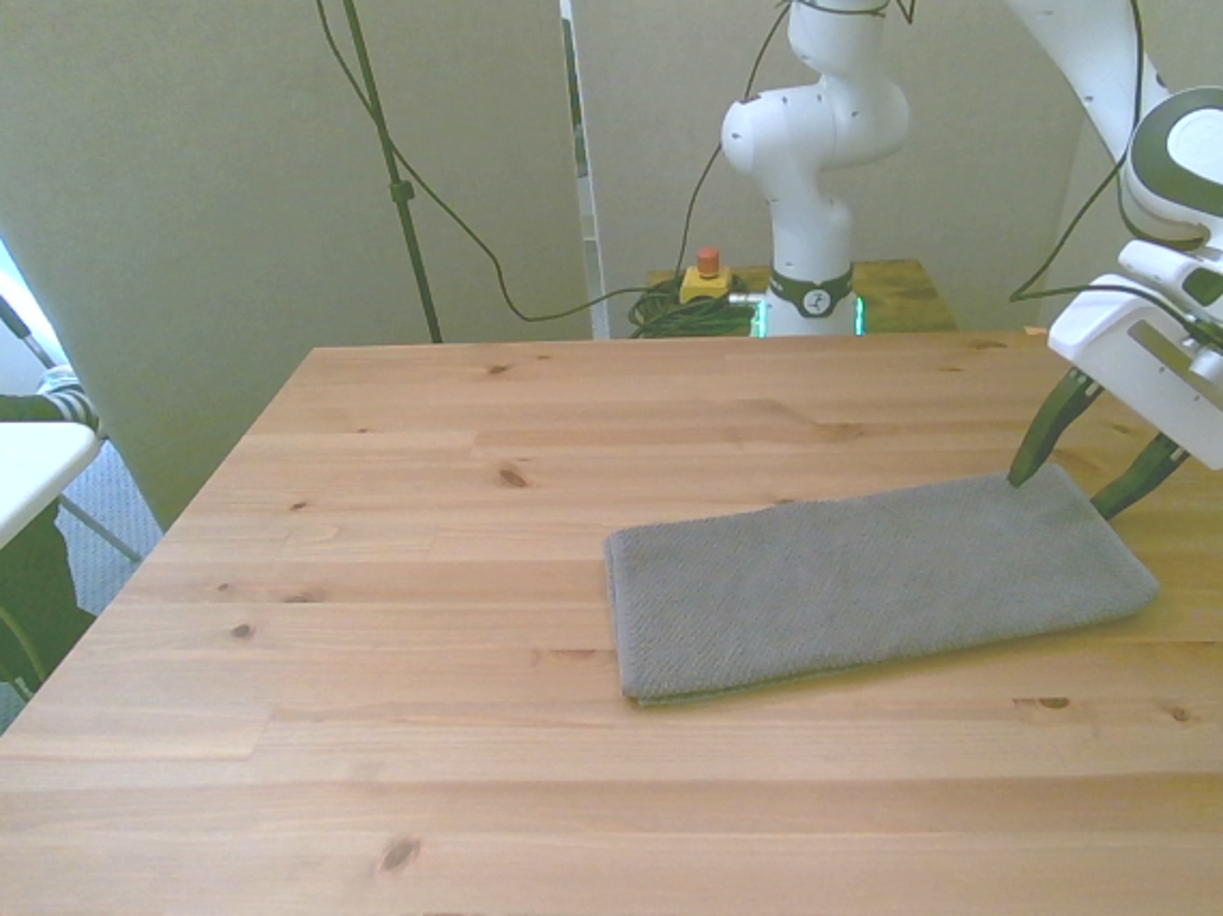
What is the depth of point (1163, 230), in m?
0.675
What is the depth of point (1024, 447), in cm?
65.6
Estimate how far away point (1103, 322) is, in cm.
58.9
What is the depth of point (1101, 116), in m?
0.733
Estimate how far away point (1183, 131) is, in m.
0.595
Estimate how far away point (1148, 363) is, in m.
0.613
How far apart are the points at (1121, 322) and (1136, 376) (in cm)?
4.8
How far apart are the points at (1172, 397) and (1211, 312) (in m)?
0.075
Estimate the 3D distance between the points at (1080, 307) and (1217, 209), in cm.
11.4
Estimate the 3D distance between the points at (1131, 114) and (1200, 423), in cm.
27.8
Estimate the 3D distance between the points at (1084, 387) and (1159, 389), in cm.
5.7
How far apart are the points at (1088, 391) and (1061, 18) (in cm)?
32.3
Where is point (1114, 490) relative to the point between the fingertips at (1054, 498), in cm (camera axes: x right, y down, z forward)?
5.1, -0.7, 0.4
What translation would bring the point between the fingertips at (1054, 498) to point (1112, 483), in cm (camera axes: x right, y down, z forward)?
5.1, -1.1, 0.9
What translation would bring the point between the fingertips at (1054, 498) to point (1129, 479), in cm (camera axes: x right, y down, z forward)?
5.9, -1.6, -0.3
